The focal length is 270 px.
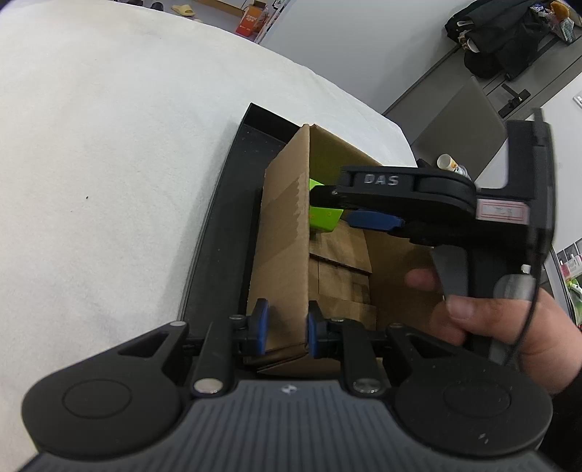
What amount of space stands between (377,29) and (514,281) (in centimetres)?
169.1

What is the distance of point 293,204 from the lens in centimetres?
18.7

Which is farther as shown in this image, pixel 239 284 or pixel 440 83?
pixel 440 83

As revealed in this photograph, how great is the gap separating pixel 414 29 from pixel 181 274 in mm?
1776

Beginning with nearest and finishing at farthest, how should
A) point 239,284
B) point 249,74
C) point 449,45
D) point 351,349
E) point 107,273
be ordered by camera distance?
point 351,349 < point 107,273 < point 239,284 < point 249,74 < point 449,45

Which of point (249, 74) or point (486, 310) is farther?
point (249, 74)

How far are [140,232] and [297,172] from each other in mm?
139

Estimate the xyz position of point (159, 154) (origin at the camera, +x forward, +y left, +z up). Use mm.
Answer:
(253, 137, 94)

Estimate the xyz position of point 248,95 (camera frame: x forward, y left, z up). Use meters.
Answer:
(0.406, 0.069, 0.249)

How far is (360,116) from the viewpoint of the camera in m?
0.620

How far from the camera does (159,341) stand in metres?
0.080

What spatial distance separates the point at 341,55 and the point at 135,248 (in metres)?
1.678

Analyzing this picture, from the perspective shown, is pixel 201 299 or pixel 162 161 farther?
pixel 162 161

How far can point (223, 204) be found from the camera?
26.7cm

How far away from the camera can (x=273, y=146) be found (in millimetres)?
359

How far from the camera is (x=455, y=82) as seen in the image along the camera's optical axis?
1145 millimetres

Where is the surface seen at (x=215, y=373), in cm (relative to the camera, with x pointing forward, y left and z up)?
(6.5, 2.0, -3.5)

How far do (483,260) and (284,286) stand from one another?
4.70 inches

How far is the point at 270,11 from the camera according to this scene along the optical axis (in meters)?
1.414

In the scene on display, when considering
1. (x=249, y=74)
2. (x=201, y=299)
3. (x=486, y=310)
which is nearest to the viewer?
(x=486, y=310)

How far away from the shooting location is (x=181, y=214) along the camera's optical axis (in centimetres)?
23.8

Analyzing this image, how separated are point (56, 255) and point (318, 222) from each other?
0.241 metres

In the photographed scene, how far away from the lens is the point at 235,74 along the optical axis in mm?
423
